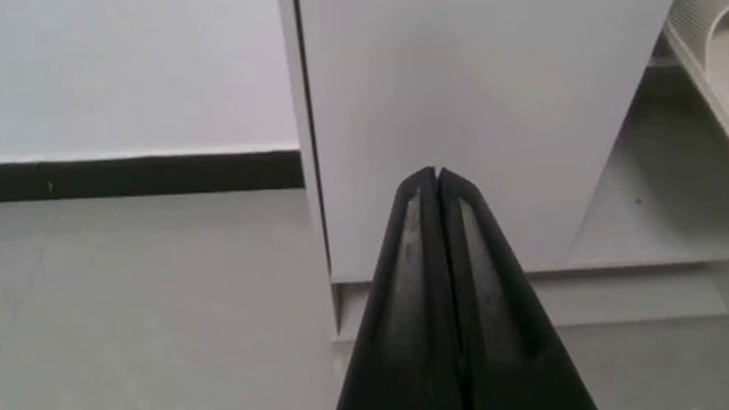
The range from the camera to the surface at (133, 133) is 65 centimeters.
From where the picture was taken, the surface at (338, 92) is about 34 centimeters away.
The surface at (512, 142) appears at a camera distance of 38 centimeters.
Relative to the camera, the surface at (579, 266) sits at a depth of 50 centimeters.
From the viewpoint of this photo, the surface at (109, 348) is 59 centimeters away.
